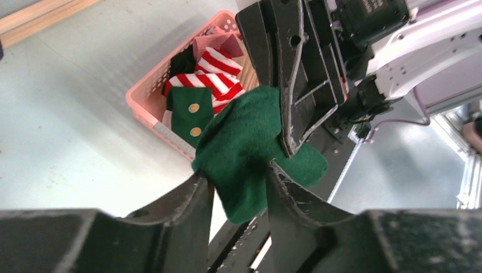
How much left-right adjustment before the fingers are lined up with the red-and-white striped sock at (213, 79), in centimeters? Say it as you would aloud.
Answer: five centimetres to the left
Along the approach axis only, how far from the fingertips to the red-and-white striped sock at (213, 79), in centimeters? Say it as you would aloud.
Answer: twenty-seven centimetres
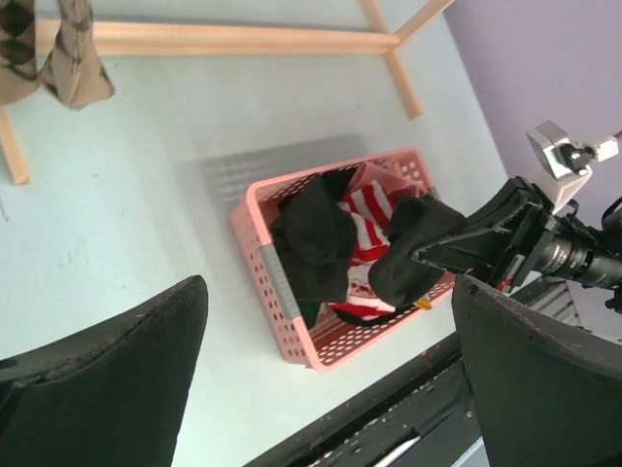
How much left-right adjustment before the fingers are lined up with the basket at (284, 292), in centimeters? Say it as you would aloud.
Answer: five centimetres to the left
Along the approach axis only, how far from the fingertips to the basket at (284, 292), in centimeters? Say it as you would aloud.
Answer: fourteen centimetres
